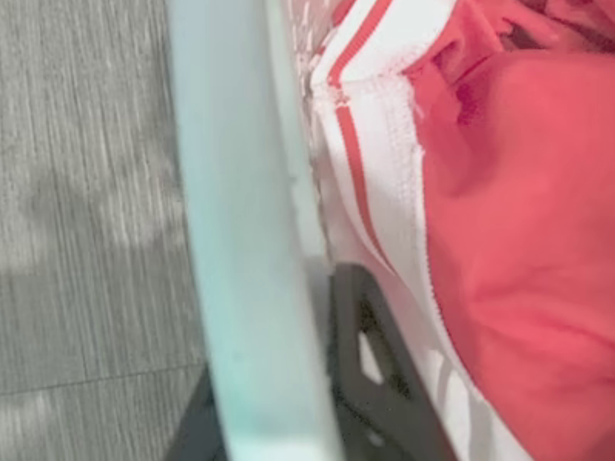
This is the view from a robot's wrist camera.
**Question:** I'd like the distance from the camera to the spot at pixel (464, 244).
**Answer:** approximately 17.6 cm

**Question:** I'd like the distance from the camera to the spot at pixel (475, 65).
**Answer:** approximately 18.7 cm

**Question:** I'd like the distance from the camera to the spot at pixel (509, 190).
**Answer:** approximately 17.9 cm

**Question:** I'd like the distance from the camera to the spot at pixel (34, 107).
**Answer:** approximately 25.7 cm

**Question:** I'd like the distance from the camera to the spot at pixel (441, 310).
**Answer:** approximately 17.1 cm

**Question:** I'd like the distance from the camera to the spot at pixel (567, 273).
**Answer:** approximately 17.9 cm

